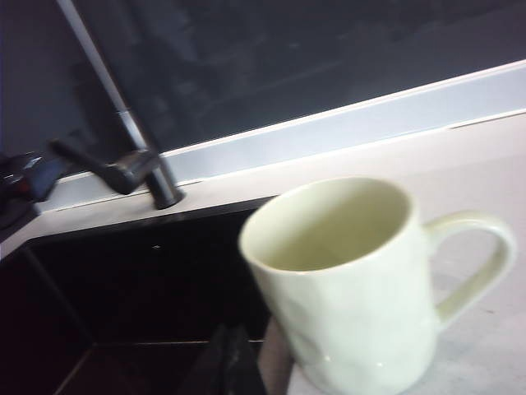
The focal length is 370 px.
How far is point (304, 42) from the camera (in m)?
0.477
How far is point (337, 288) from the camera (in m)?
0.153
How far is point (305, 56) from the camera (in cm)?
48.5
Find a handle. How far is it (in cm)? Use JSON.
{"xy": [445, 226], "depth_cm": 17.4}
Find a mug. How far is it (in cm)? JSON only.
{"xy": [337, 251], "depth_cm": 22.5}
